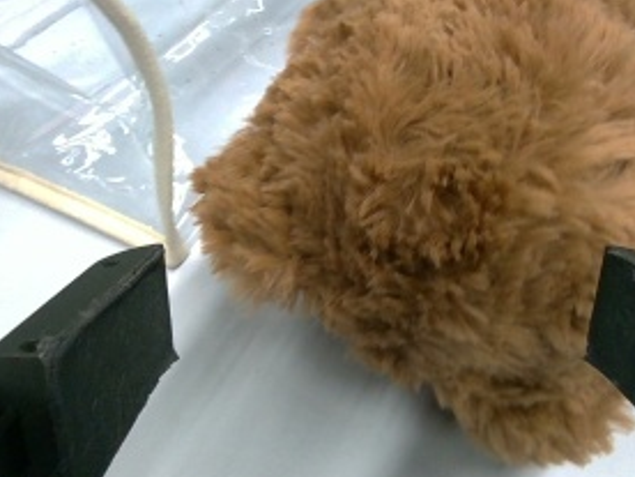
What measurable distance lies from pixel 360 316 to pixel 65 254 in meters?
0.17

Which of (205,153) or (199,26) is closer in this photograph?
(205,153)

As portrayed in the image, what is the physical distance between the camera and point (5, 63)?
31.1 cm

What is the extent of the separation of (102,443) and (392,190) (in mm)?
61

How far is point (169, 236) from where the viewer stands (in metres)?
0.22

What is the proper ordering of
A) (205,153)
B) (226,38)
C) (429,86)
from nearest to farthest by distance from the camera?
(429,86)
(205,153)
(226,38)

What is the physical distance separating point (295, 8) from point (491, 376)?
0.966ft

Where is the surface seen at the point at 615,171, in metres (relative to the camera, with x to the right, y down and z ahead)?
(0.053, -0.012, 0.086)

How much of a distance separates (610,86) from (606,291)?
3.8 centimetres

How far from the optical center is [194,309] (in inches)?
8.29

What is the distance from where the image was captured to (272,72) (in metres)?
0.30

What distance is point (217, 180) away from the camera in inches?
4.79

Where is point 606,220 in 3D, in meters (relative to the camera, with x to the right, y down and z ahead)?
(0.051, -0.003, 0.085)

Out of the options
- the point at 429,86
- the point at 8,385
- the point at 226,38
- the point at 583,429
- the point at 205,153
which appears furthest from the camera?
the point at 226,38

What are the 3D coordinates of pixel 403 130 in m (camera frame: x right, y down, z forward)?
(0.016, -0.019, 0.089)

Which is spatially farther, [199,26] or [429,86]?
[199,26]

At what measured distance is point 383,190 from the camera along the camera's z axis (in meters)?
0.09

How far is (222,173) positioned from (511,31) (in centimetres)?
7.1

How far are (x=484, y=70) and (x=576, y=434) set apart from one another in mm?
91

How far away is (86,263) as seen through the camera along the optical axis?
0.23m

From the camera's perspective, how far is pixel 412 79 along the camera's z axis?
91 mm

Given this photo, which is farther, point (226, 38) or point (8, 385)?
point (226, 38)

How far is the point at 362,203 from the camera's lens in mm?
92
